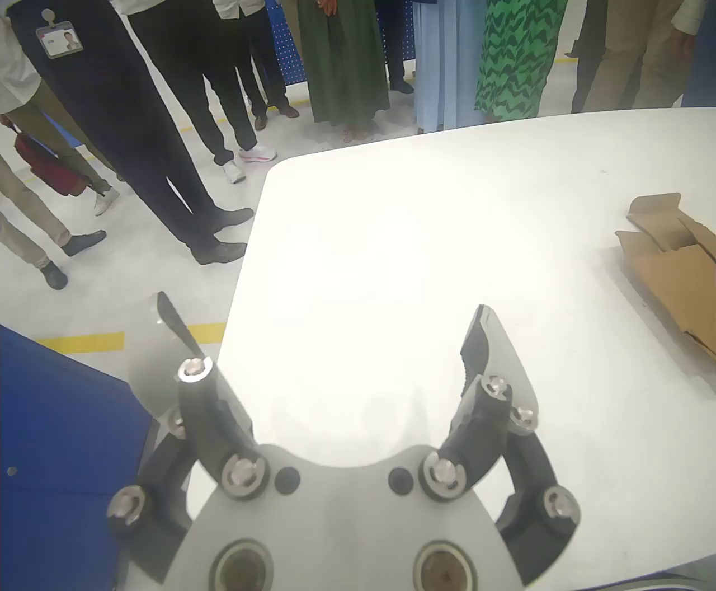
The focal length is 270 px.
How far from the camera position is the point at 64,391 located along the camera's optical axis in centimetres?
60.5

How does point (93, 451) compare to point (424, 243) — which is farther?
point (93, 451)

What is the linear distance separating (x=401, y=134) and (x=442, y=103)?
0.346 m

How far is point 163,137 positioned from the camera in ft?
3.496

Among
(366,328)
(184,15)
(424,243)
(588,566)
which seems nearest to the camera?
(588,566)

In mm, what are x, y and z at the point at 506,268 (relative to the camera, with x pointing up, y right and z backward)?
(30, 180, -299)

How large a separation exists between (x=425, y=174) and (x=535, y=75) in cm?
136.5

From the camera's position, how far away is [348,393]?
25.0cm

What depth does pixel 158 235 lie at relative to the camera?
1.789m

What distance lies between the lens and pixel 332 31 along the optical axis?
1.393 m

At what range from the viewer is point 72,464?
1.959 ft

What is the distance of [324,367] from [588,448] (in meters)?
0.227

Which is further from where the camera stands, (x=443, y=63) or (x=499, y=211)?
(x=443, y=63)

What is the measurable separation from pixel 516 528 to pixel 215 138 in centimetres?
218.9

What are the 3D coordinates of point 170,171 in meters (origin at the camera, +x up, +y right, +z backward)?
(0.559, -0.804, -1.172)

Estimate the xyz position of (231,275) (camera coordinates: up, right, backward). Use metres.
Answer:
(0.109, -0.629, -1.434)

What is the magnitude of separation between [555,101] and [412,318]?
2.470 meters

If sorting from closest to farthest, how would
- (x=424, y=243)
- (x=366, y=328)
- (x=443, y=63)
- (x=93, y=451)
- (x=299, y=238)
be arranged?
(x=366, y=328) → (x=424, y=243) → (x=299, y=238) → (x=93, y=451) → (x=443, y=63)

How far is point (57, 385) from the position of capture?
0.592 metres

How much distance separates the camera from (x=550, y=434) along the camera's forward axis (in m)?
0.201

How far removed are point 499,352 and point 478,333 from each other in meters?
0.013

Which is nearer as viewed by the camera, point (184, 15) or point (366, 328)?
point (366, 328)

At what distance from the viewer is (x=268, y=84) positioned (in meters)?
2.335
